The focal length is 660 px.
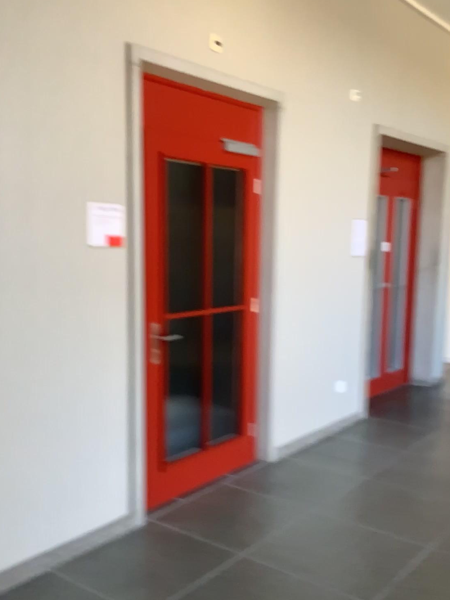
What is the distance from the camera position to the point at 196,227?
4210 millimetres

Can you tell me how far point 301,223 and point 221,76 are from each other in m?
1.20

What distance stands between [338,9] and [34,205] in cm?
309

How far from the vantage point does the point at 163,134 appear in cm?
363

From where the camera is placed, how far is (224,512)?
370cm

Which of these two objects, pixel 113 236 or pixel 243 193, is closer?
pixel 113 236

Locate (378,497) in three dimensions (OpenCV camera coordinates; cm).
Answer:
(92, 119, 394)

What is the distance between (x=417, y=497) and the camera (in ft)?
12.9

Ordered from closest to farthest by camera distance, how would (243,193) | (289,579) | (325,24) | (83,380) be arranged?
(289,579) < (83,380) < (243,193) < (325,24)

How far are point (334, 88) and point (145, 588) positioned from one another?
365 centimetres

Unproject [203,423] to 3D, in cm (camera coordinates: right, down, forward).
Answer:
(-14, 81, 431)

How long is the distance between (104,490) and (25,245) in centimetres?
133

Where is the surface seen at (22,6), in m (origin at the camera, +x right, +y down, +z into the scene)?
(-0.84, -1.22, 2.81)

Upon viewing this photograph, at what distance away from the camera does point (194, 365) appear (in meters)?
4.30

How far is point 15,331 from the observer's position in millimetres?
2883

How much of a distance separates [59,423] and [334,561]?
1.48 metres

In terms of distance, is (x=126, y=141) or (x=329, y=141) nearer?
(x=126, y=141)

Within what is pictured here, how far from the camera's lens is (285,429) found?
4.62 meters

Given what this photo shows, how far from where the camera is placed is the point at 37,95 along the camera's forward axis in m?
2.89

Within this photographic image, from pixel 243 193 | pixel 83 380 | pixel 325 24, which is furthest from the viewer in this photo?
pixel 325 24

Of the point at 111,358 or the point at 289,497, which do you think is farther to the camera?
the point at 289,497

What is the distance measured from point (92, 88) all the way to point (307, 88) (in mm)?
1917

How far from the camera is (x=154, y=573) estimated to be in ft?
9.88
